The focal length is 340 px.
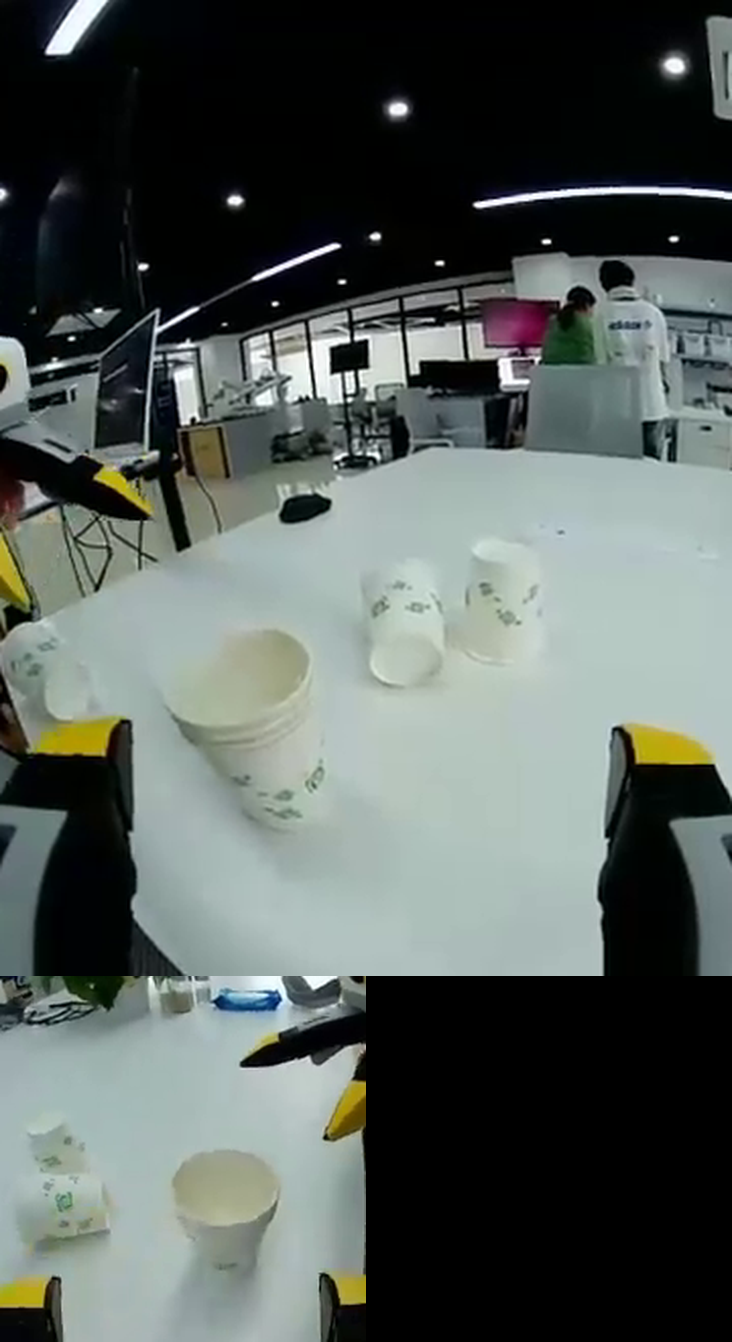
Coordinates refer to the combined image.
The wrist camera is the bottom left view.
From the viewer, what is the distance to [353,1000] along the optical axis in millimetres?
271

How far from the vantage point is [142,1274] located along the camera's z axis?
296 millimetres

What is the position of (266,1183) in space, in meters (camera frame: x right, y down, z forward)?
(0.059, 0.018, 0.235)

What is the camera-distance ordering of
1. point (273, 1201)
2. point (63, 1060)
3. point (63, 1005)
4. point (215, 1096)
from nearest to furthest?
point (273, 1201), point (215, 1096), point (63, 1060), point (63, 1005)

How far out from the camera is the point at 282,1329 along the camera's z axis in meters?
0.240

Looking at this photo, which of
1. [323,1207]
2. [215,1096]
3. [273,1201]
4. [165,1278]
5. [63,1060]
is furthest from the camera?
[63,1060]

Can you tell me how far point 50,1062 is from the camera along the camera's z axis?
0.695 m

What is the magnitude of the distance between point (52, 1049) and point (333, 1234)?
736mm

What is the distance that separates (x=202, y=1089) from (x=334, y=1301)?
1.517 feet

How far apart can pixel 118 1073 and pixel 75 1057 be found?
16.3cm

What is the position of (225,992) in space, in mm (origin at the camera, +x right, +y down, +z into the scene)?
(113, -446, 839)

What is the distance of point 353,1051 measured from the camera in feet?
1.893

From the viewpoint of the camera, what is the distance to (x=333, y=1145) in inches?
15.35

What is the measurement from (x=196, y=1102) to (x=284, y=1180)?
0.647 feet

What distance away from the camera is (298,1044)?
313 millimetres

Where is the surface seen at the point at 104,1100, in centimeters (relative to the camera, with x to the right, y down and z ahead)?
(-12.8, -9.2, 53.4)

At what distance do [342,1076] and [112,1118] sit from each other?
14.88 inches

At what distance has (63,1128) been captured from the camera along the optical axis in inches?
13.63

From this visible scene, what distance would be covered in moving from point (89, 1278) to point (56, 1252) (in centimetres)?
4.9

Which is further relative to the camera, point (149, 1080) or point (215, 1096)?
point (149, 1080)

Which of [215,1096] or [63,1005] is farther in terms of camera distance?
[63,1005]

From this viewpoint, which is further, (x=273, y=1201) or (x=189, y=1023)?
(x=189, y=1023)

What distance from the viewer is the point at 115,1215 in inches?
13.87
